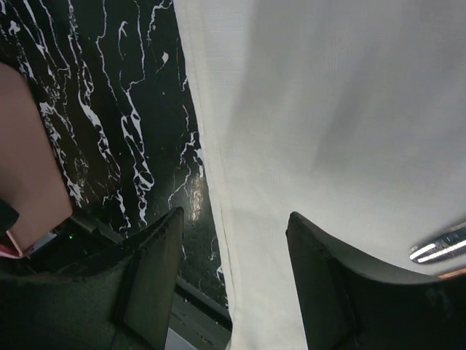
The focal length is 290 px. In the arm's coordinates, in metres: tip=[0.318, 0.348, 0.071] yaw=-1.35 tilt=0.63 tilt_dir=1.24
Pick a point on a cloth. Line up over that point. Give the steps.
Cloth: pixel (329, 101)
Going straight down, the gripper lands at: (273, 172)
Error right in the picture ≈ 0.028 m
Error up in the picture ≈ 0.051 m
Picture right, in the arm's axes = (cos(yaw), sin(yaw)) = (cos(-1.35), sin(-1.35)) = (0.219, -0.976)
Picture up, in the arm's axes = (-sin(yaw), cos(yaw)) = (0.976, 0.219)
Move = error right × picture right + error up × picture up = 0.028 × (0.219, -0.976) + 0.051 × (0.976, 0.219) = (0.056, -0.016) m
Goal = tip + move = (0.318, 0.348) + (0.056, -0.016) = (0.374, 0.332) m
Length of the move = √(0.056² + (-0.016)²) = 0.058 m
Already lined up (within 0.02 m)? 0.058 ≥ 0.02, so no
